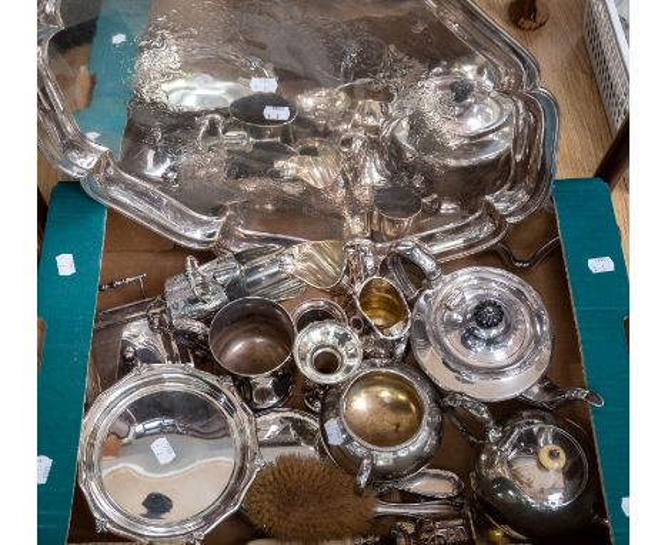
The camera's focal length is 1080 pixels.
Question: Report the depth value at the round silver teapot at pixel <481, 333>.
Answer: The round silver teapot at pixel <481, 333> sits 108.9 cm from the camera.

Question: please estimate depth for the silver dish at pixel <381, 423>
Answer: The camera is separated from the silver dish at pixel <381, 423> by 110.0 cm.

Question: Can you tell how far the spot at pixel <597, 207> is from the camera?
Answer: The distance between the lens and the spot at pixel <597, 207> is 120.6 cm.

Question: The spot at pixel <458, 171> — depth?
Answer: The distance between the lens and the spot at pixel <458, 171> is 116.8 cm.

